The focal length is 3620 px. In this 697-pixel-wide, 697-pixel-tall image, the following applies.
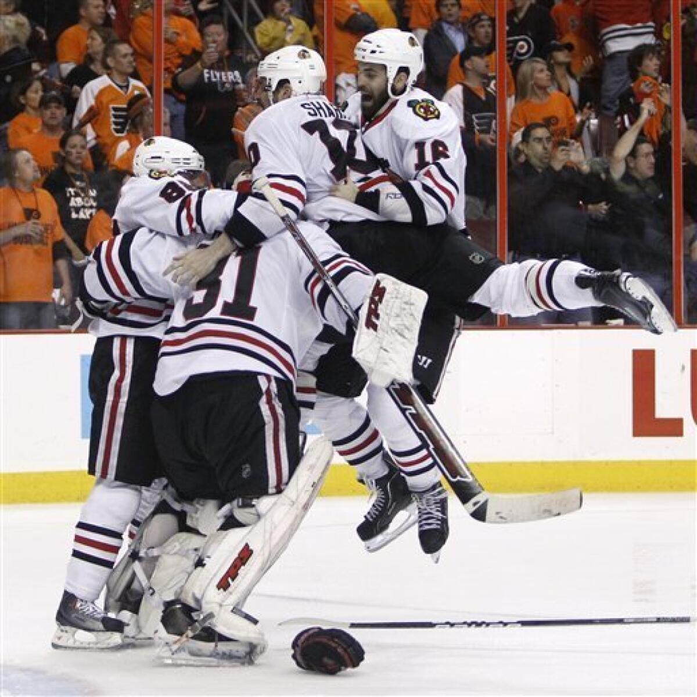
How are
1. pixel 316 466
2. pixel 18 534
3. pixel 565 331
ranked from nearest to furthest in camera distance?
pixel 316 466, pixel 18 534, pixel 565 331

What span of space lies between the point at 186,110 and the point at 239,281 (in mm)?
6633

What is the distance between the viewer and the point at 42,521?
39.9ft

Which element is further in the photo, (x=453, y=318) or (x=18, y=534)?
(x=18, y=534)

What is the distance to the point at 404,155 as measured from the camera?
8.65 metres

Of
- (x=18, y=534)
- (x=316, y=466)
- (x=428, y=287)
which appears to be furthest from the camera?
(x=18, y=534)

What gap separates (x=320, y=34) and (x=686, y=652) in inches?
276

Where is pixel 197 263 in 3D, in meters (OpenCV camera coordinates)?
(-0.31, -0.17, 7.43)

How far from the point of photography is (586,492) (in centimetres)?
1373

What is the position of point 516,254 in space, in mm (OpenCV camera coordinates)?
(671, -376, 14484)

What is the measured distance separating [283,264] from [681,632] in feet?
4.34

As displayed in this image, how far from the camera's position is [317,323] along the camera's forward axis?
7.68 meters

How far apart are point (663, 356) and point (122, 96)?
231 cm

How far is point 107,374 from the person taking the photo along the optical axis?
7875mm

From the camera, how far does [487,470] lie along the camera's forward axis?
13672 mm

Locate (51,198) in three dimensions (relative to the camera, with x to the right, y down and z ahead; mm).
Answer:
(-1125, -569, 13711)

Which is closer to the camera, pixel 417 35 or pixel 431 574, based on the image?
pixel 431 574

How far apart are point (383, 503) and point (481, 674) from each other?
6.46 ft

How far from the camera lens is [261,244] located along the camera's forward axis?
7.54 m

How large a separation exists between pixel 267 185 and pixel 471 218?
22.8 ft

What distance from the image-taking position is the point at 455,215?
28.8 feet

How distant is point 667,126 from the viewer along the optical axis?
14.7 metres

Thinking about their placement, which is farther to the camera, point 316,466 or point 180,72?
point 180,72
